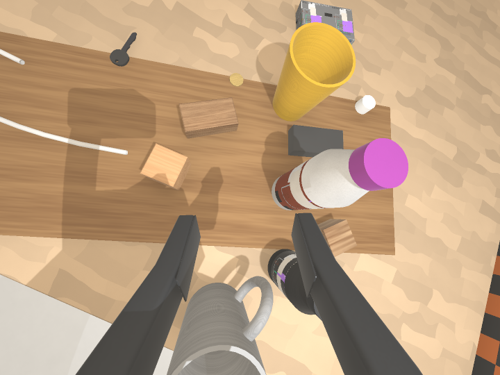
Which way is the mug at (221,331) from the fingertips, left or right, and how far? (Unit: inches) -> 0.7 to the left
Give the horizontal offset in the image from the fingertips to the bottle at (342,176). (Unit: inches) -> 2.6 to the right
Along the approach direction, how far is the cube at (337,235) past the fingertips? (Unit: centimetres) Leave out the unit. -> 8.7
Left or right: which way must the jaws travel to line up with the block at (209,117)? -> left
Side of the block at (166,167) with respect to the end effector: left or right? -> left
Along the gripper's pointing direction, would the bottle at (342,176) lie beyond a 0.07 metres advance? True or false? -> False.
